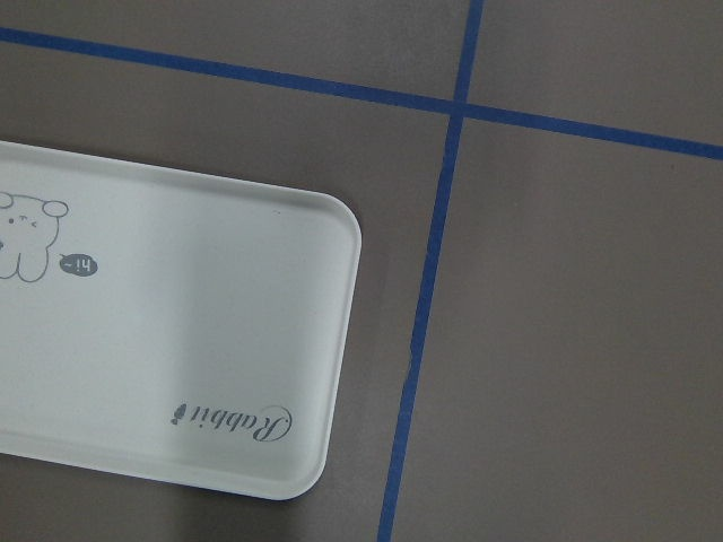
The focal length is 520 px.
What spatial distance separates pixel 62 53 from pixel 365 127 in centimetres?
23.3

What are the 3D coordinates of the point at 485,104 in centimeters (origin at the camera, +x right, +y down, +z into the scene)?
(9.1, -12.2, 38.5)

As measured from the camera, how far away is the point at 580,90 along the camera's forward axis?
1.262 ft

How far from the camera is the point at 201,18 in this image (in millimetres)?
387

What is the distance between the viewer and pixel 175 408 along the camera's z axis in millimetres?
387

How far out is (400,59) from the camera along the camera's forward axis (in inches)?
15.18

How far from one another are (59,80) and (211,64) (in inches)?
4.52

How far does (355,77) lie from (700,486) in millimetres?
398

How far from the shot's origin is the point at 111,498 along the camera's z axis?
1.276 ft

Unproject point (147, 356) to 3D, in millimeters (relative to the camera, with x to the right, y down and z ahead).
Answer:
(-159, 65, 387)

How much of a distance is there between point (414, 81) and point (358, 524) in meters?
0.33

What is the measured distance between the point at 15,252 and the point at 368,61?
0.30m

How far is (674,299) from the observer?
385mm

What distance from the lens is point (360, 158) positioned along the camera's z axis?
0.39 m

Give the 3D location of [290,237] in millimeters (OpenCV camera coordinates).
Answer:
(-52, -23, 385)

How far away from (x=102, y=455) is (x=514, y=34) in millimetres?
437

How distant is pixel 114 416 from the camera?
1.270 feet

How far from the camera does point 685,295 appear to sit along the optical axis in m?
0.39
